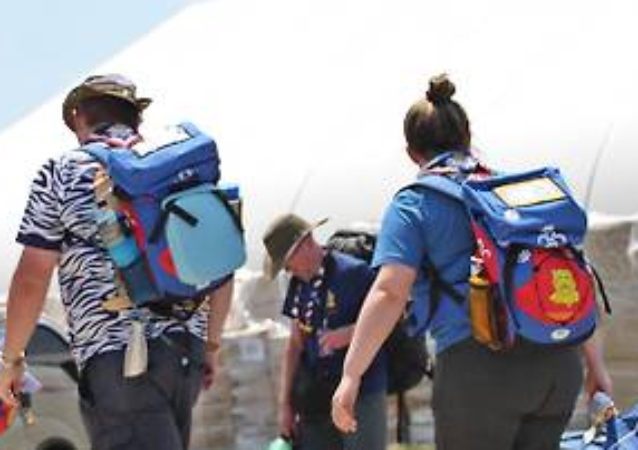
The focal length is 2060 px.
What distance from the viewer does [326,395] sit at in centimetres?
908

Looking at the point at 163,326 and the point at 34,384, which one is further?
the point at 34,384

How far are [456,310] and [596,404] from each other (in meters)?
1.39

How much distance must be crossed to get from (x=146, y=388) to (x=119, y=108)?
96 centimetres

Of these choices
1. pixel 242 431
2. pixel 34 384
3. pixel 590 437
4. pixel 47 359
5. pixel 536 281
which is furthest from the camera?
pixel 242 431

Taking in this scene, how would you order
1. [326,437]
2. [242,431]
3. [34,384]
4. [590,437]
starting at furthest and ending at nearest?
[242,431]
[34,384]
[326,437]
[590,437]

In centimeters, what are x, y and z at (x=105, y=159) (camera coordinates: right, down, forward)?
(-65, -20, 631)

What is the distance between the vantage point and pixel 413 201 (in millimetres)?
5931

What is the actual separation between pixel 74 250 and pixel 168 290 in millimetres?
359

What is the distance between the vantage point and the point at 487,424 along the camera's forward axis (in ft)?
19.2

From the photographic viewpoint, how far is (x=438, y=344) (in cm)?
599

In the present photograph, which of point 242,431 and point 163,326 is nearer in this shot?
point 163,326

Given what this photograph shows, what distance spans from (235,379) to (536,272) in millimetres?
15109

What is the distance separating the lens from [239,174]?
2980 centimetres

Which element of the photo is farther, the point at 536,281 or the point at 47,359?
the point at 47,359

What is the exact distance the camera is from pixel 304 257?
901 centimetres

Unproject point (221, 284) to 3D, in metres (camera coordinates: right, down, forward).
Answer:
(-0.31, 0.19, 6.53)

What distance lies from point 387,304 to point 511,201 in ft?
1.50

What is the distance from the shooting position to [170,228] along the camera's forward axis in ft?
20.4

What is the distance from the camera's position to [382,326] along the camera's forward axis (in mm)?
5879

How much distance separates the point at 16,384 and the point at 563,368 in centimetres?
170

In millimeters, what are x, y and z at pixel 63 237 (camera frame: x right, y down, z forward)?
(-789, 38, 6353)

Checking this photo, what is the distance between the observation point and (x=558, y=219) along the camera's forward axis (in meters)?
5.82
